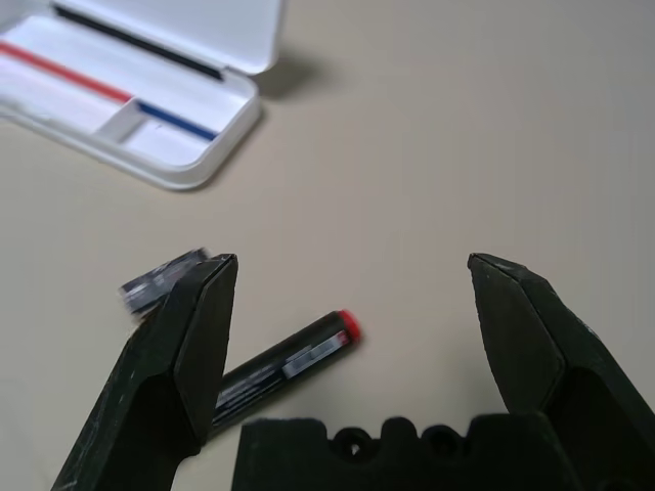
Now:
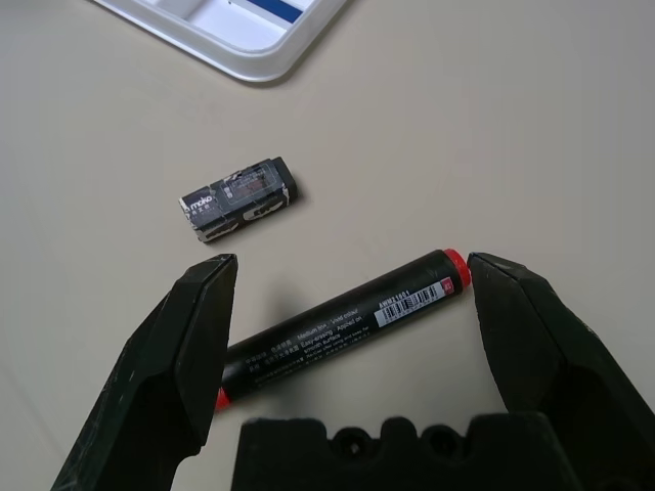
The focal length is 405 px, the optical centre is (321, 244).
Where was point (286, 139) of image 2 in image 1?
[208, 233]
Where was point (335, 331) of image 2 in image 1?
[253, 385]
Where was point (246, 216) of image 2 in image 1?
hidden
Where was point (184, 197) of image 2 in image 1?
[123, 286]
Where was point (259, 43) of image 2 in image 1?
[183, 159]
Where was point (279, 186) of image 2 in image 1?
hidden
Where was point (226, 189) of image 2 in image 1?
[158, 277]
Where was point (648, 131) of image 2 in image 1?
[482, 208]
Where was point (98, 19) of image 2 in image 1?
[44, 145]
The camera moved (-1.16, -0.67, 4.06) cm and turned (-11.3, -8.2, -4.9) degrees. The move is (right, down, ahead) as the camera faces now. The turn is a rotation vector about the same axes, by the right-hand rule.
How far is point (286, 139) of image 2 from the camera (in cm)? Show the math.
Same point in image 1: (208, 233)
Lens distortion: small
Without the rotation = (208, 233) rotated by (11.3, 8.2, 4.9) degrees = (271, 146)
Disparity in x = 271 - 286 = -15 px
Pixels from centre = 271 - 321 = -50 px
Depth = (focal length * move right - pixels from centre * move ahead) / disparity = (405 * (-1.16) - (-50) * 4.06) / (-15) = (-469.8 - (-203)) / (-15) = -266.8 / (-15) = 17.8 cm
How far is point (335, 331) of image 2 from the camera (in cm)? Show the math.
Same point in image 1: (253, 385)
Lens distortion: small
Without the rotation = (253, 385) rotated by (11.3, 8.2, 4.9) degrees = (306, 295)
Disparity in y = 295 - 331 = -36 px
Pixels from centre = 295 - 244 = 51 px
Depth = (focal length * move down - pixels from centre * move ahead) / disparity = (405 * (-0.67) - 51 * 4.06) / (-36) = (-271.35 - 207.06) / (-36) = -478.41 / (-36) = 13.3 cm
